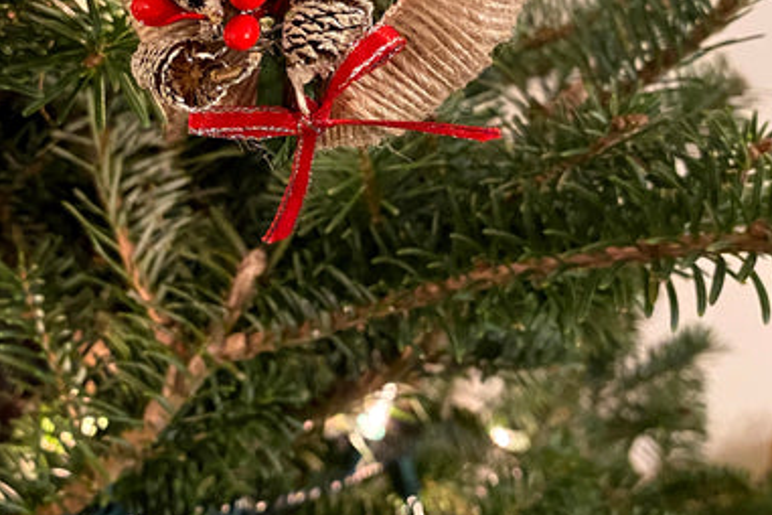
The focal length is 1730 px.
**Question:** How far back from the lens is point (456, 284)?
**Answer:** 42.1 cm.

**Question:** I'd like the distance from the camera to the red ribbon bow.
**Answer:** 33.6 cm.

**Question:** Measure how far the pinecone at (325, 19) and the red ribbon bow at (323, 120) are from each other.
**Answer:** 2.3 cm.

**Question:** The pinecone at (325, 19): less than 80 cm from camera?
**Answer:** Yep.

**Question:** What depth would a depth sensor at the camera report for point (207, 106)?
**Answer:** 33.6 cm.

